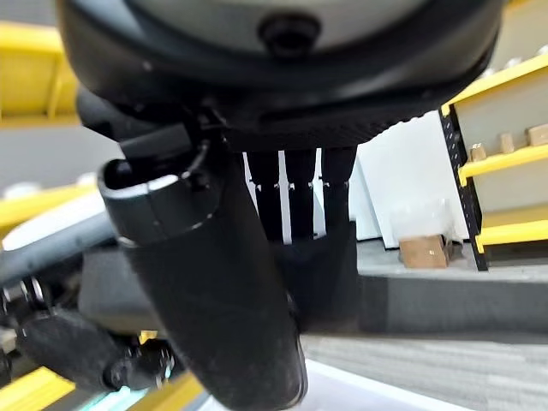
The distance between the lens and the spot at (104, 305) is 0.13 meters.
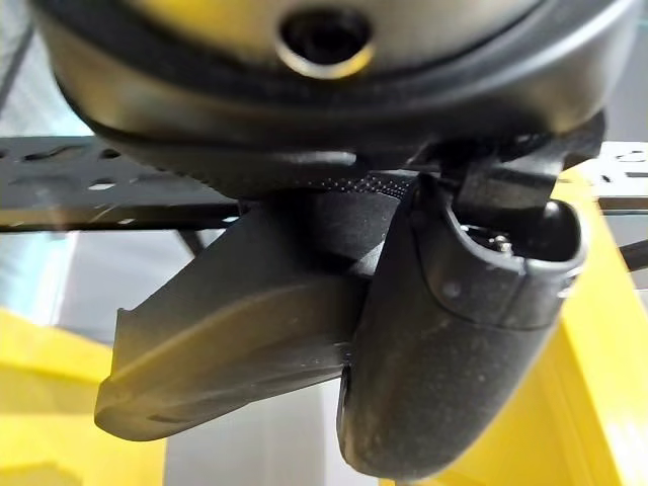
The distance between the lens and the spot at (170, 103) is 0.05 meters.
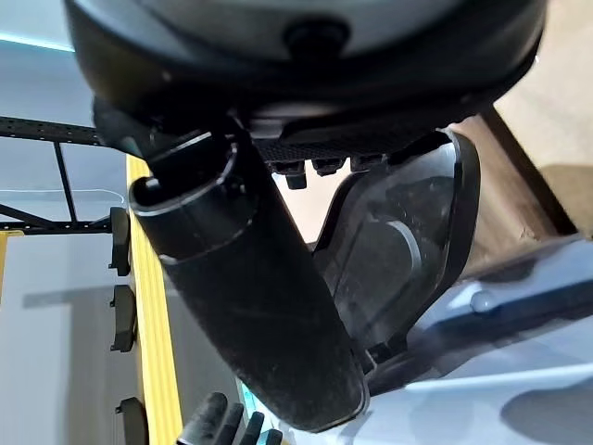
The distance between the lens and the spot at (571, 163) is 0.16 meters.
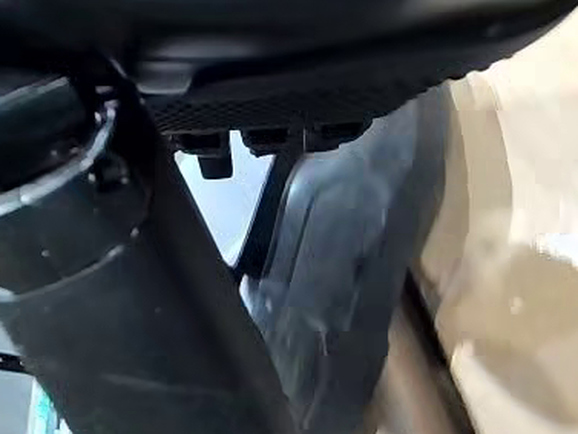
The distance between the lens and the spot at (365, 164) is 0.24 meters.
